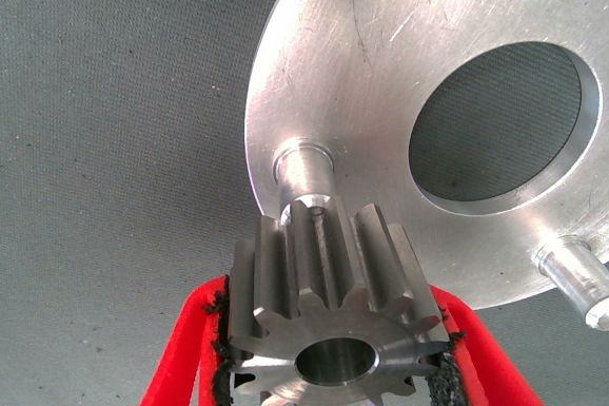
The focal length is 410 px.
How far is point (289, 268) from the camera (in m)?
0.077
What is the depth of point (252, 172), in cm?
11.4
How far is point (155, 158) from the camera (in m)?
0.115
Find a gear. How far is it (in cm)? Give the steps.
Pixel: (335, 319)
Opposite edges: (230, 313), (434, 301)
Span in pixels = √((434 − 230)² + (313 − 301)²) = 204 px
Actual span ≈ 3.7 cm
Distance = focal length × actual span / span in pixels = 410 × 3.7 / 204 = 7.4 cm
